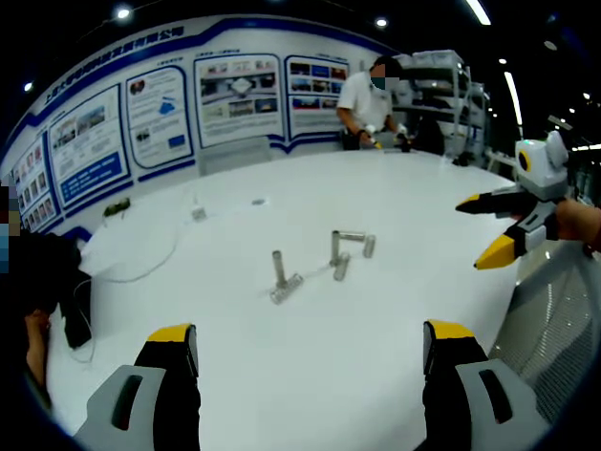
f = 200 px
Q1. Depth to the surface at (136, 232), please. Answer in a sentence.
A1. The depth of the surface at (136, 232) is 47.1 centimeters.

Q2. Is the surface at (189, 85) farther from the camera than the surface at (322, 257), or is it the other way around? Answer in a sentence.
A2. Checking the surface at (189, 85) against the surface at (322, 257), the farther from the camera turns out to be the surface at (189, 85).

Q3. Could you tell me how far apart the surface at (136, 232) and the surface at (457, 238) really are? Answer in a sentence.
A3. The estimated distance from the surface at (457, 238) to the surface at (136, 232) is 85.2 centimeters.

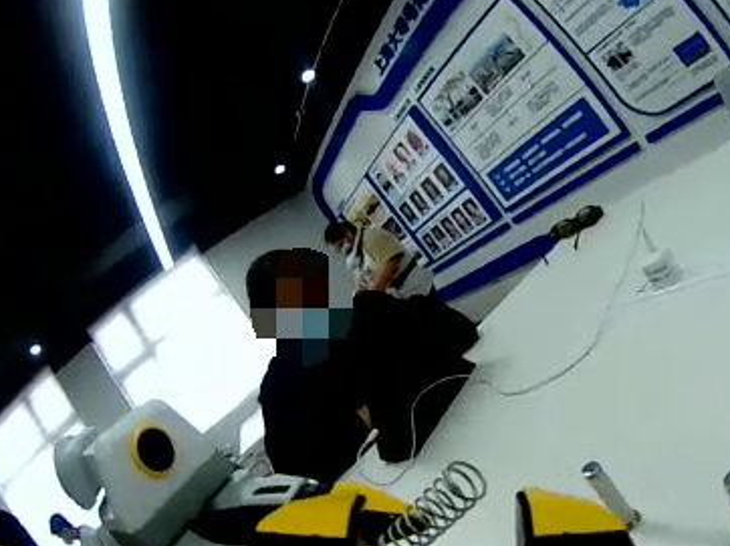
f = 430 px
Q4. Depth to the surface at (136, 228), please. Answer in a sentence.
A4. The depth of the surface at (136, 228) is 393.7 centimeters.

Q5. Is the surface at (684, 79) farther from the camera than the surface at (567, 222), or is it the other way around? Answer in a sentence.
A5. Checking the surface at (684, 79) against the surface at (567, 222), the farther from the camera turns out to be the surface at (684, 79).

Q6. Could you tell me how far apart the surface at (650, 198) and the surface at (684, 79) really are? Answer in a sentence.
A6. The estimated distance from the surface at (684, 79) to the surface at (650, 198) is 132.6 centimeters.

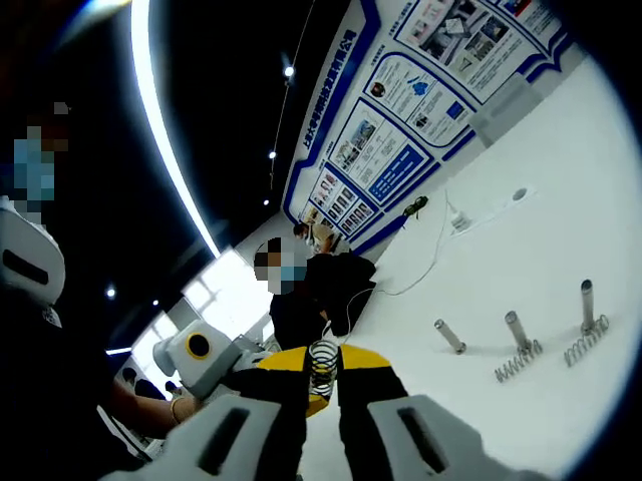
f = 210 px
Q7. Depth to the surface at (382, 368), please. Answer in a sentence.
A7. The depth of the surface at (382, 368) is 7.8 centimeters.

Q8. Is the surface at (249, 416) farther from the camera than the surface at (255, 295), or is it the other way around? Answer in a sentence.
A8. Checking the surface at (249, 416) against the surface at (255, 295), the farther from the camera turns out to be the surface at (255, 295).

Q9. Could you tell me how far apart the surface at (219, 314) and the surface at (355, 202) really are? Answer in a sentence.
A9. The estimated distance from the surface at (355, 202) to the surface at (219, 314) is 366.0 centimeters.

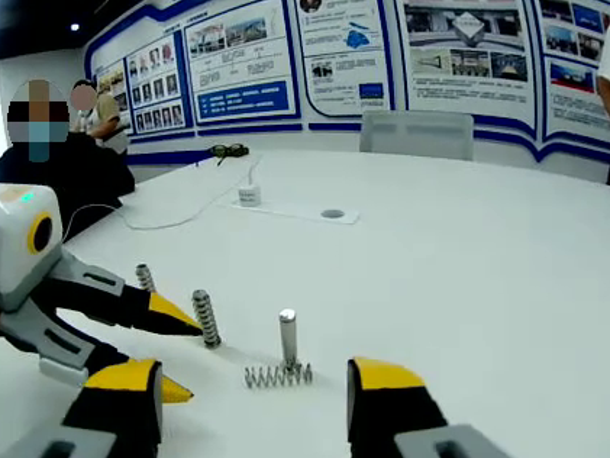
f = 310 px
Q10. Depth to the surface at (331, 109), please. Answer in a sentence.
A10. The depth of the surface at (331, 109) is 220.4 centimeters.

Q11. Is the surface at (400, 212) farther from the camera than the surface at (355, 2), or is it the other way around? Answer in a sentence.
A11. Checking the surface at (400, 212) against the surface at (355, 2), the farther from the camera turns out to be the surface at (355, 2).

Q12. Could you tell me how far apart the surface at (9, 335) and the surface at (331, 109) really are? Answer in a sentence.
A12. The estimated distance from the surface at (331, 109) to the surface at (9, 335) is 234.6 centimeters.

